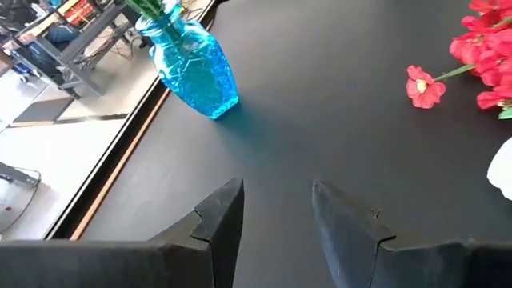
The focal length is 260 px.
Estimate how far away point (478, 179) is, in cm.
16.6
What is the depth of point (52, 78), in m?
3.319
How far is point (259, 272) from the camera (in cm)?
19.1
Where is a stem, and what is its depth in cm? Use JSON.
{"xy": [465, 68], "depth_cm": 19.5}
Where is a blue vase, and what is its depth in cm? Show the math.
Location: (186, 52)
Opposite edges: (160, 76), (219, 47)
Size in the image = sqrt((219 - 160)^2 + (76 - 47)^2) = 66 px
Real size: about 6.9 cm
Distance = focal length * real size / size in the image = 260 * 6.9 / 66 = 27.2 cm
